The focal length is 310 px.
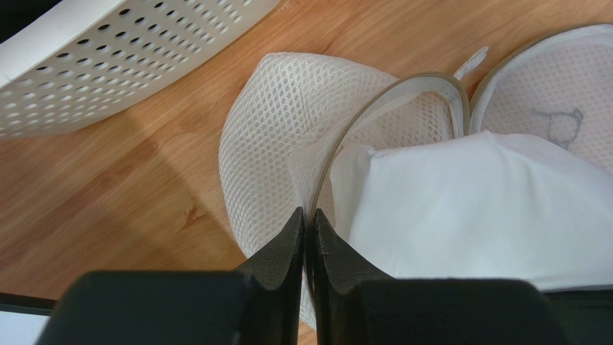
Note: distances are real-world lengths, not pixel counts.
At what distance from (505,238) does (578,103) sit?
16.2 cm

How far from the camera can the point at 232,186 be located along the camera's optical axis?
21.7 centimetres

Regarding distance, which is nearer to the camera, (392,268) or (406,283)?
(406,283)

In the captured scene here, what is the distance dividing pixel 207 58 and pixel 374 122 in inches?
4.79

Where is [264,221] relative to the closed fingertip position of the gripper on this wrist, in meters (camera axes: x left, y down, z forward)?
(0.030, 0.012, 0.060)

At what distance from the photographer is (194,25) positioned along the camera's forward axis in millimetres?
156

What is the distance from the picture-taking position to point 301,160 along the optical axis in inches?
7.21

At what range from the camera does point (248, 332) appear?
0.033 m

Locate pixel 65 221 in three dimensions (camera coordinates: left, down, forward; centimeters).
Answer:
(20.2, 3.8, 25.3)

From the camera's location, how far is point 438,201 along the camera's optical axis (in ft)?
0.440

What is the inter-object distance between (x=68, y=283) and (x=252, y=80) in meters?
0.236

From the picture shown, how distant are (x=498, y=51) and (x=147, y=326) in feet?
0.857

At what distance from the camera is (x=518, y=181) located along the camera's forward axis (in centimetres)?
12.7

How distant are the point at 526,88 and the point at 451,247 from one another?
0.506ft

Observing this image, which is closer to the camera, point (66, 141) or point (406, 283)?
point (406, 283)

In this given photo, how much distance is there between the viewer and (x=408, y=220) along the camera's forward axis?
0.137 m

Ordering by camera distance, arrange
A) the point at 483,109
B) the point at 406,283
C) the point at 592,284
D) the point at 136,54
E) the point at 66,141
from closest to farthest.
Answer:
the point at 406,283 → the point at 592,284 → the point at 136,54 → the point at 483,109 → the point at 66,141

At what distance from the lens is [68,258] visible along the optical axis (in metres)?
0.259

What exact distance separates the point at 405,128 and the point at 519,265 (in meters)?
0.098

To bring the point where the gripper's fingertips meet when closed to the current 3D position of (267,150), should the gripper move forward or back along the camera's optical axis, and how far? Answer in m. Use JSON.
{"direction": "forward", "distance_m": 0.058}

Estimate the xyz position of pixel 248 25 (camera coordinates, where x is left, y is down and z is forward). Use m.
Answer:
(0.041, -0.099, 0.203)

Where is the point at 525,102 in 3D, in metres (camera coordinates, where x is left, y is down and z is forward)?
(-0.154, -0.053, 0.221)

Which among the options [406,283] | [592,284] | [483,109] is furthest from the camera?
[483,109]

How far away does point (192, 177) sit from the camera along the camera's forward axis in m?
0.243

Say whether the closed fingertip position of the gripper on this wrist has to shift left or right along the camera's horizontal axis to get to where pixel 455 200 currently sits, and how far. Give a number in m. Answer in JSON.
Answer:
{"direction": "right", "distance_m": 0.063}

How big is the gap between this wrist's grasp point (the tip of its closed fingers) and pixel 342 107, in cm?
7.8

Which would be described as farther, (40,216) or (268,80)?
(40,216)
